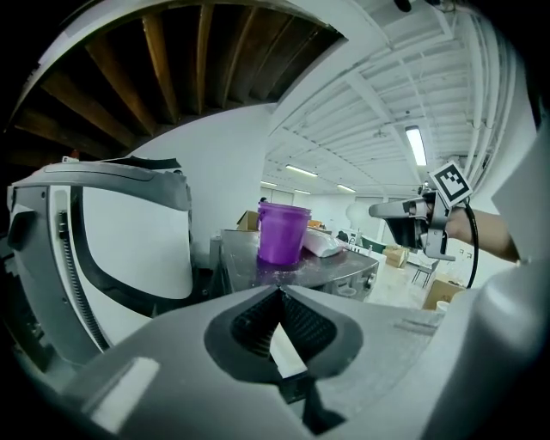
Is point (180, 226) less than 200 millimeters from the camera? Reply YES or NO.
NO
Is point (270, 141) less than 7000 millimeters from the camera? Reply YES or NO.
YES
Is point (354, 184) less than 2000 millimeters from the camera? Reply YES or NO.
NO
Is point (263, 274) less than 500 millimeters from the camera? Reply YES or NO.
YES
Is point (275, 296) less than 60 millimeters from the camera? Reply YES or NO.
NO
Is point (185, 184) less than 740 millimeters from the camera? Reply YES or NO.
YES
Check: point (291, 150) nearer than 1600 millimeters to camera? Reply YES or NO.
NO
